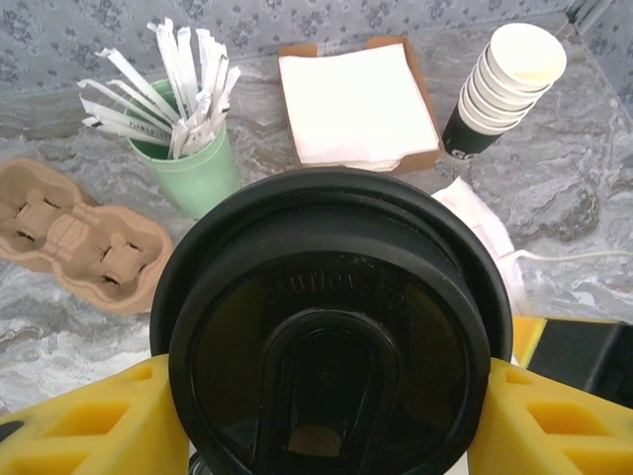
### in this photo, which way does the mint cup at pixel (x=199, y=180) have to slide to end up at the coffee cup at pixel (x=526, y=56): right or left?
[A] left
[B] right
B

### From this view, does the coffee cup at pixel (x=526, y=56) appear wider than 7 inches?
[A] No
[B] Yes
A

### Considering only the vertical axis of the image, is the coffee cup at pixel (x=526, y=56) down or up from the mint cup at pixel (x=199, y=180)?
[A] down
[B] up
B

